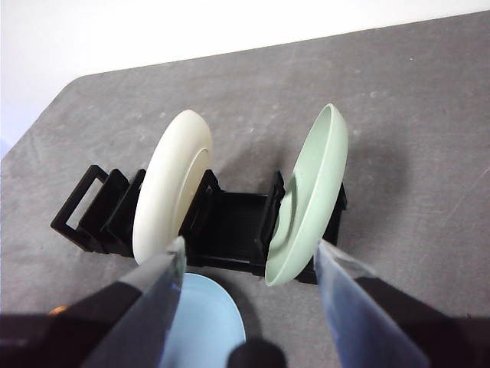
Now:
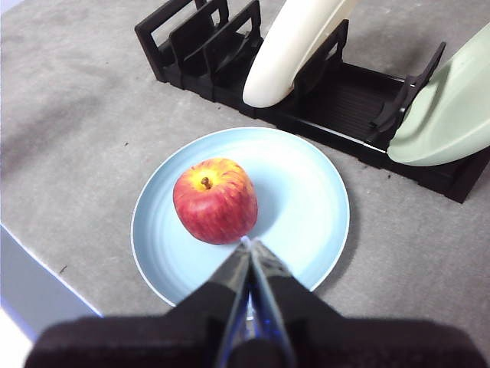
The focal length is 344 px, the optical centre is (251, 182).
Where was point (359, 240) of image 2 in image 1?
hidden
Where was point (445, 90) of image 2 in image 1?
[298, 196]
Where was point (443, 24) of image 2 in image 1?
[293, 129]
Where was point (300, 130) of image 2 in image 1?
[203, 262]
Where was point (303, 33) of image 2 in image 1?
[158, 224]
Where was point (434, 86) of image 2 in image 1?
[290, 194]
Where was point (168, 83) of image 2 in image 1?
[94, 251]
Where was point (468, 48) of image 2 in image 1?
[300, 162]
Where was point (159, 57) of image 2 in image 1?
[79, 235]
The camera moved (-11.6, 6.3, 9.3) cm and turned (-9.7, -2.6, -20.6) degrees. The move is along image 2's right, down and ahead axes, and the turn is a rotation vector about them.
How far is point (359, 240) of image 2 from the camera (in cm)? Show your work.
Match in image 1: hidden, so can't triangulate
Depth ≈ 31.1 cm
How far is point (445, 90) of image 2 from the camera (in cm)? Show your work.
Match in image 1: (298, 196)
Lens distortion: small
Without the rotation = (298, 196) rotated by (9.7, 2.6, 20.6) degrees = (316, 157)
Parallax in x = 316 - 445 = -129 px
Pixels from centre = 316 - 251 = 65 px
Depth = (focal length · move right - pixels from centre · move ahead) / parallax = (344 · (-11.6) - 65 · 9.3) / (-129) = (-3990.4 - 604.5) / (-129) = -4594.9 / (-129) = 35.6 cm
